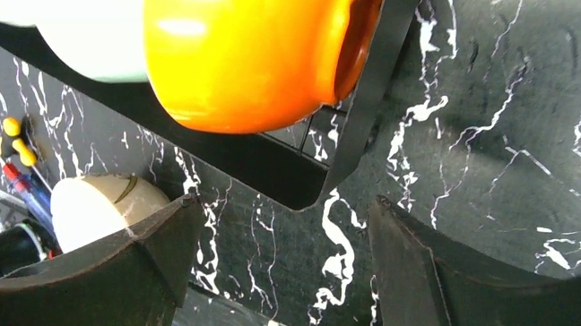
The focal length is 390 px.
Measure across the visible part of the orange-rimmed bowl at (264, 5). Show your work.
True span ≈ 8.5 cm
Edge pixels: (144, 35), (371, 35)
Span in pixels = 371 - 144 = 227 px
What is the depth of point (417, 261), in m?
0.090
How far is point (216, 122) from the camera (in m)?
0.146
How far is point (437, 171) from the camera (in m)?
0.217
